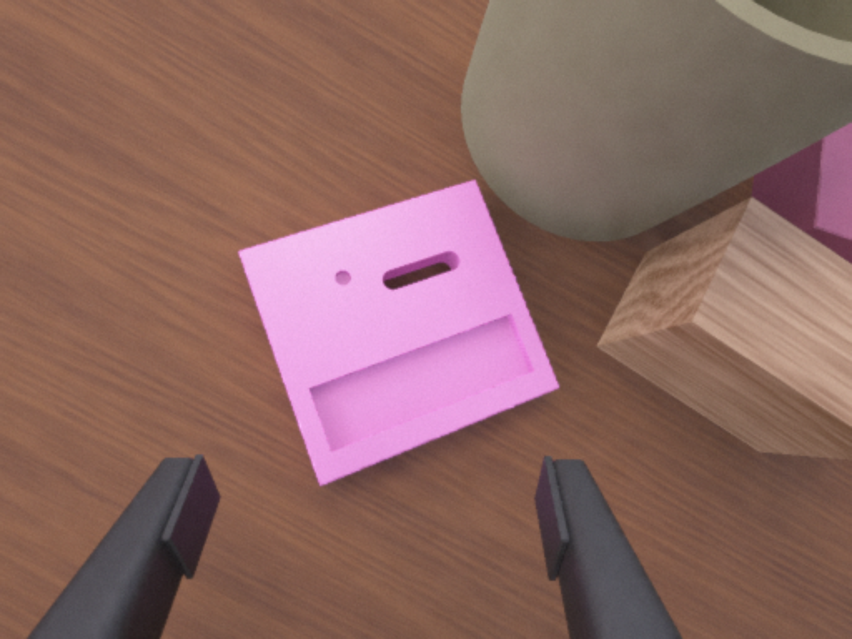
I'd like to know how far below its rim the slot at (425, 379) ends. 5 millimeters
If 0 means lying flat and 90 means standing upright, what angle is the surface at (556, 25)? 89 deg
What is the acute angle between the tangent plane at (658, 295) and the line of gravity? 0 deg
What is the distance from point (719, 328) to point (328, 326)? 102 millimeters
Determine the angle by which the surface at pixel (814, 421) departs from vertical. 0 deg
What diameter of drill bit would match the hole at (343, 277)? 5 millimeters
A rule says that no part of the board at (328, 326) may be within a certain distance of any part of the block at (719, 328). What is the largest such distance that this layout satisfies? 23 millimeters
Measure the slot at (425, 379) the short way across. 19 millimeters
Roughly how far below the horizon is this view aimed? 76 deg
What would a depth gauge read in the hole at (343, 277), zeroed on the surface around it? 3 millimeters
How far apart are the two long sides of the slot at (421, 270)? 6 millimeters
